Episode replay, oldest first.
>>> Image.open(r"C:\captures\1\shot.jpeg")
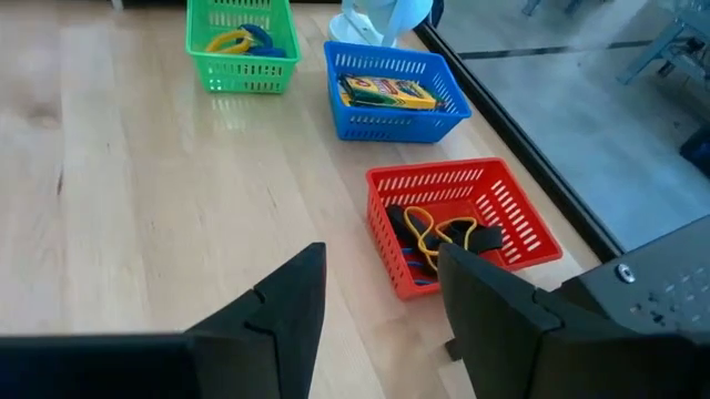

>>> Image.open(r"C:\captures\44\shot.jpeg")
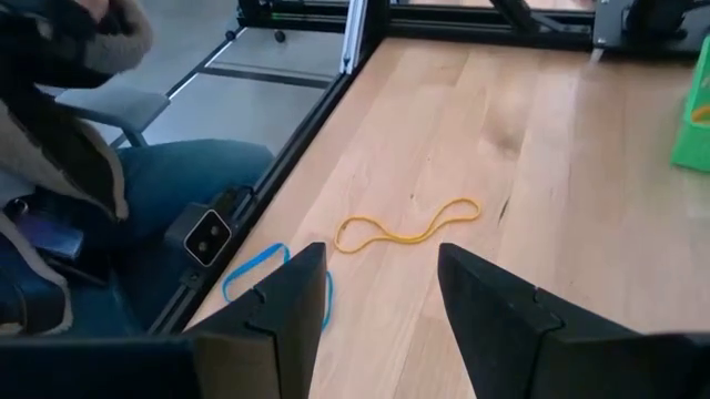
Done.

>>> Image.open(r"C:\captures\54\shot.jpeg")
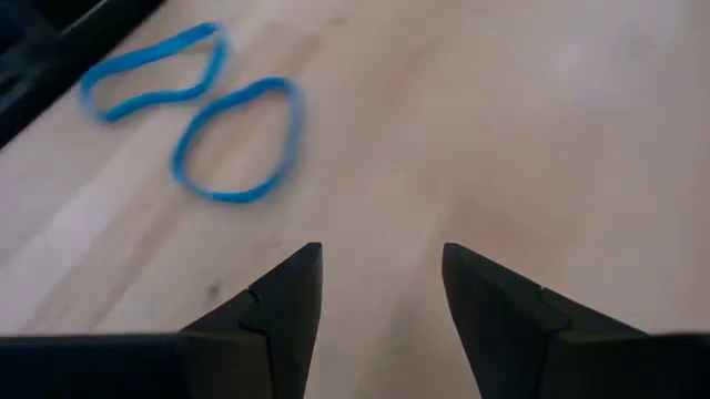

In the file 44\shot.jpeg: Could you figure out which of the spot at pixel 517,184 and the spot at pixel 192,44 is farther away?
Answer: spot at pixel 192,44
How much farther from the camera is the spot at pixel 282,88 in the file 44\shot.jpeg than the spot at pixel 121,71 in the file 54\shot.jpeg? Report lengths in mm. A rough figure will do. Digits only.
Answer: 1854
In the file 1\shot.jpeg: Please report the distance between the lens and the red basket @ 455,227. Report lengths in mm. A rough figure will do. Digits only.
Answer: 345
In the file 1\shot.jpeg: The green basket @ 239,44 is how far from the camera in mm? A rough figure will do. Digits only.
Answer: 435
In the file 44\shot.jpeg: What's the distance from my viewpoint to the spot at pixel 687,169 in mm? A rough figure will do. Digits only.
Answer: 338
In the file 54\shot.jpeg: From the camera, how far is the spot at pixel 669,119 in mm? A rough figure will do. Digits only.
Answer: 170
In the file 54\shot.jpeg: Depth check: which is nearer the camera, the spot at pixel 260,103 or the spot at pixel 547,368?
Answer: spot at pixel 547,368
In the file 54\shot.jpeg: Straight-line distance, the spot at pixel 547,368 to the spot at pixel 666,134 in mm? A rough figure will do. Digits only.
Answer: 166
